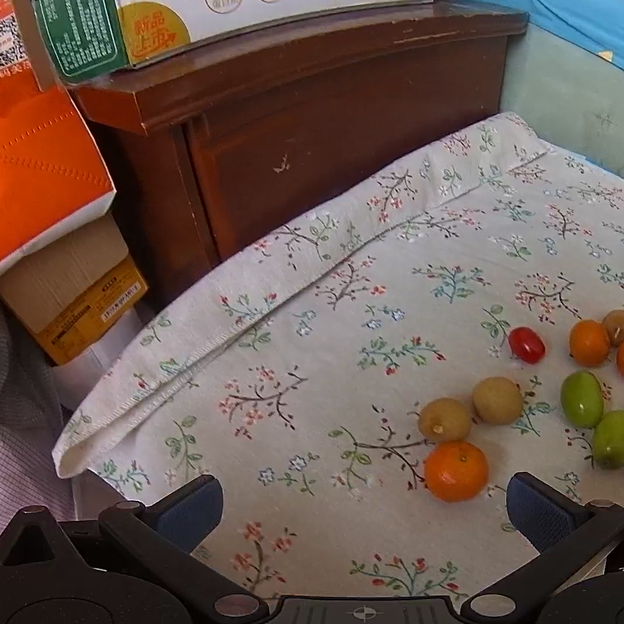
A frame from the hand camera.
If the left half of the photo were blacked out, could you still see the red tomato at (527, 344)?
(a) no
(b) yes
b
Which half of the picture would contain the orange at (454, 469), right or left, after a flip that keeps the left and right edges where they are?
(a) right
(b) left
a
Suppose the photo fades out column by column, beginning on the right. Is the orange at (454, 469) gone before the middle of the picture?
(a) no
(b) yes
b
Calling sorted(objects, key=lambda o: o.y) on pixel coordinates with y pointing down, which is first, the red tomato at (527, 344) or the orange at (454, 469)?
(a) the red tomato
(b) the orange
a
